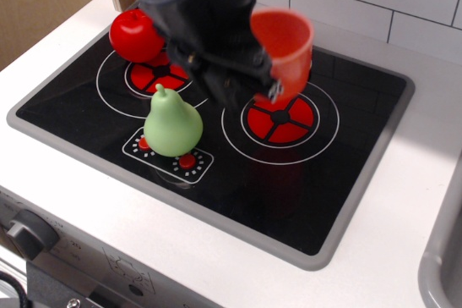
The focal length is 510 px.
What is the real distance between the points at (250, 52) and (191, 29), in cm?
3.3
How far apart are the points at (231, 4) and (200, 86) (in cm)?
7.2
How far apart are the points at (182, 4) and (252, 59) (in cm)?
4.6
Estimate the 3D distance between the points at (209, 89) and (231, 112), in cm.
2.6
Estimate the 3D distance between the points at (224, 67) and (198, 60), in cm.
3.6
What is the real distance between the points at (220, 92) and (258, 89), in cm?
3.0
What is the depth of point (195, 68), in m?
0.319
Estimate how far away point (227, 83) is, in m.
0.290
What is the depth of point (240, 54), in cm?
27.1
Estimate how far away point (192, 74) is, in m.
0.319
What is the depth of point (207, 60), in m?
0.304
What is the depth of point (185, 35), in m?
0.273
